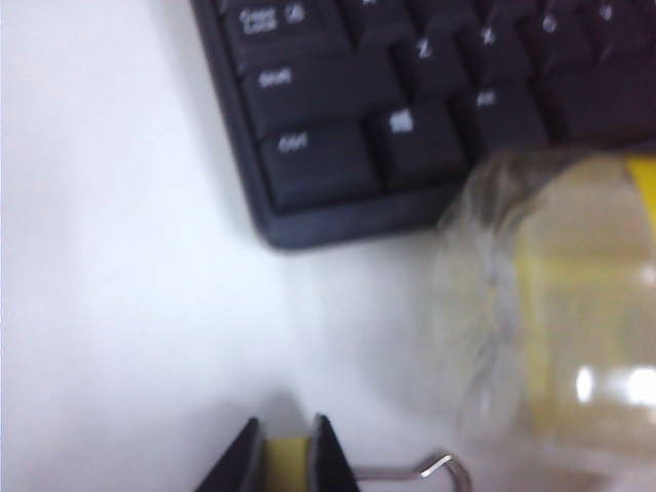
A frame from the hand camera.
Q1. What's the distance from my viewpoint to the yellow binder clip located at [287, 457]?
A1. 10 cm

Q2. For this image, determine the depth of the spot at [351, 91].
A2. 12 cm

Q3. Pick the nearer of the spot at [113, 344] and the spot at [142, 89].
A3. The spot at [113, 344]

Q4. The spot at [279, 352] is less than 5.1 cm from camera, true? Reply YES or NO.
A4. NO

